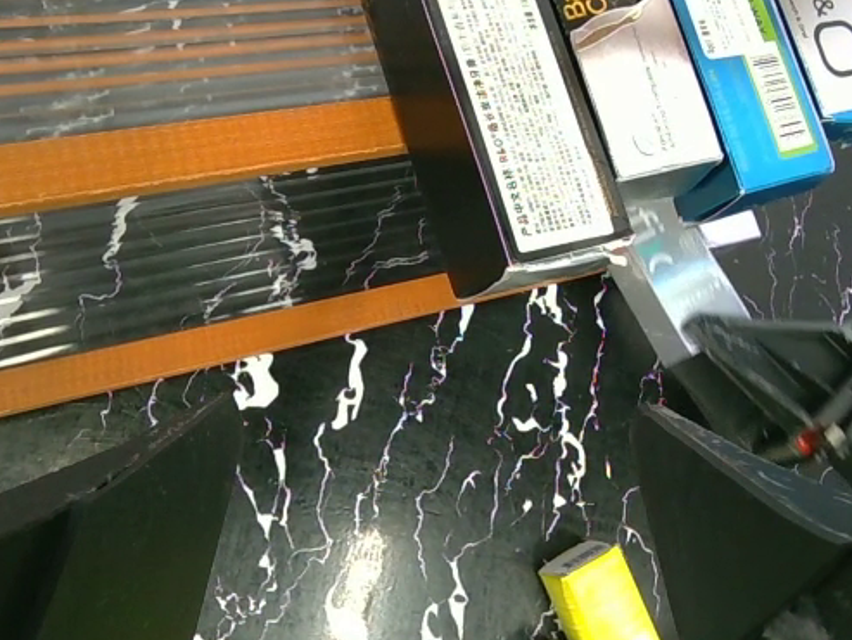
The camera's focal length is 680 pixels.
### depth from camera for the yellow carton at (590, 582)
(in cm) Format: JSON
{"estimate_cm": 36.8}

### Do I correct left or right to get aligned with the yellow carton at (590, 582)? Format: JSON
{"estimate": "right"}

